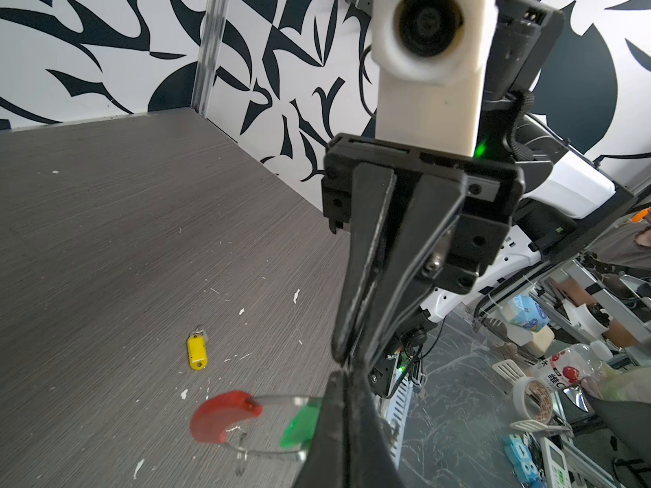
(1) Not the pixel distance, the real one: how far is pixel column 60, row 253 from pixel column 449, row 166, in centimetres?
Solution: approx. 53.0 cm
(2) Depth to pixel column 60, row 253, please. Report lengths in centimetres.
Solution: approx. 42.1 cm
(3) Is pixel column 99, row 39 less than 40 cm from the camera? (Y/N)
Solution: N
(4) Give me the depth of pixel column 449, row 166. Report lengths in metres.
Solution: approx. 0.130 m
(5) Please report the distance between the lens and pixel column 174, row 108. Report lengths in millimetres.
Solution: approx. 802 mm
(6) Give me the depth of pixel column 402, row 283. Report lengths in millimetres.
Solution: approx. 104 mm
